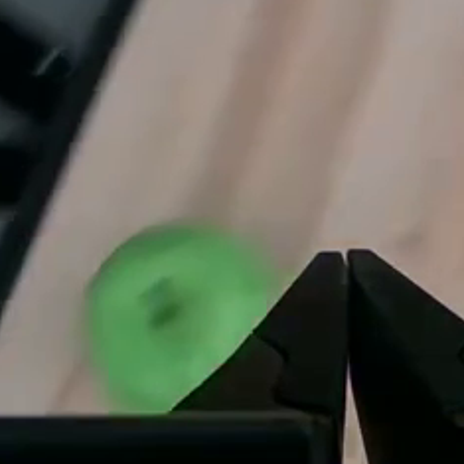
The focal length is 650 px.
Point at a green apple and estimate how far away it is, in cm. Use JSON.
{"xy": [186, 287], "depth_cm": 23.7}
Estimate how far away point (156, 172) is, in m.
0.33
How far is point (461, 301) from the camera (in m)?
0.28
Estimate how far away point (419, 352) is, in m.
0.07
